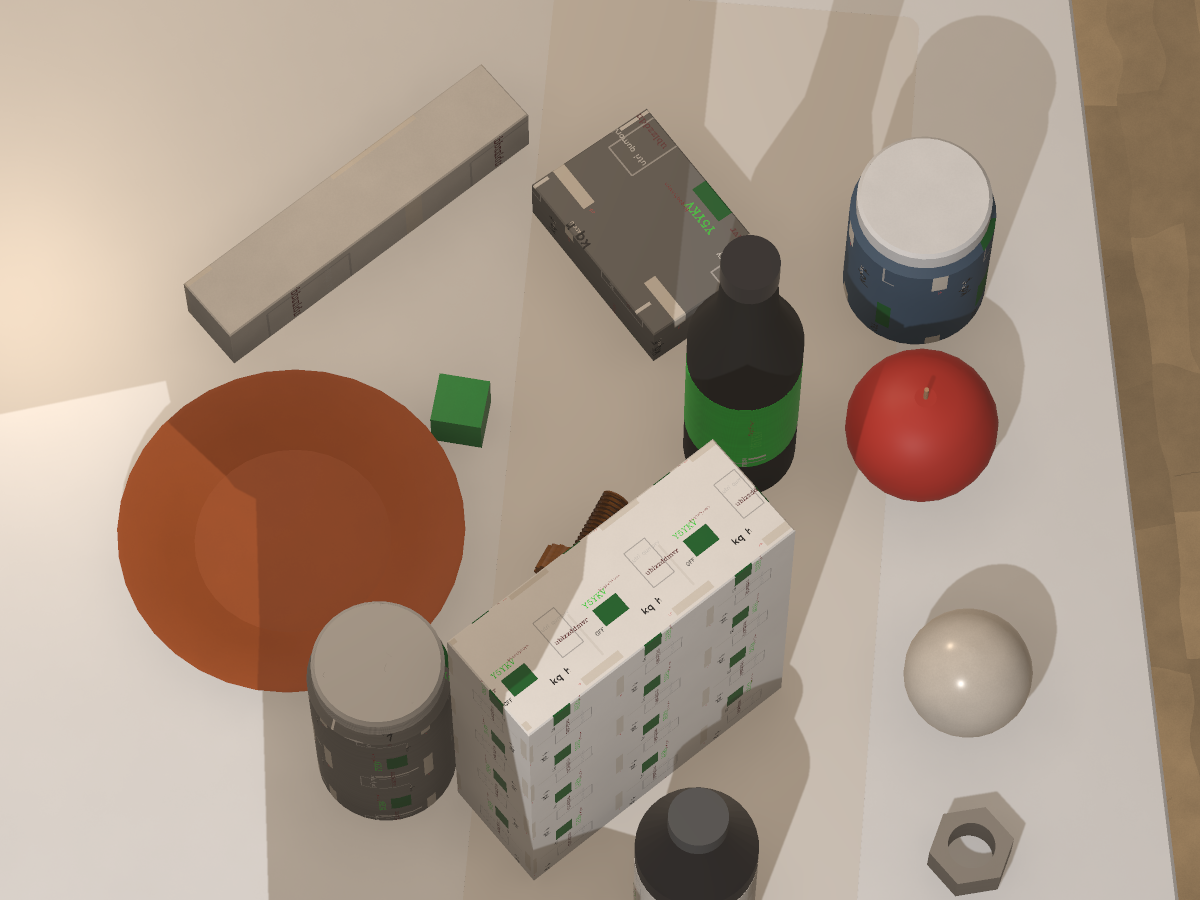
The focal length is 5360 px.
Question: What's the camera depth reading for pixel x=228, y=557?
1: 1.0 meters
2: 2.8 meters
3: 0.6 meters
4: 1.7 meters
Answer: 2

Question: I'd like the distance from the camera to the jar seen at x=919, y=240.
1: 0.4 meters
2: 0.8 meters
3: 2.8 meters
4: 1.5 meters
Answer: 3

Question: Can you tell how far the box seen at x=621, y=658 is from the camera?
1: 4.9 meters
2: 2.6 meters
Answer: 2

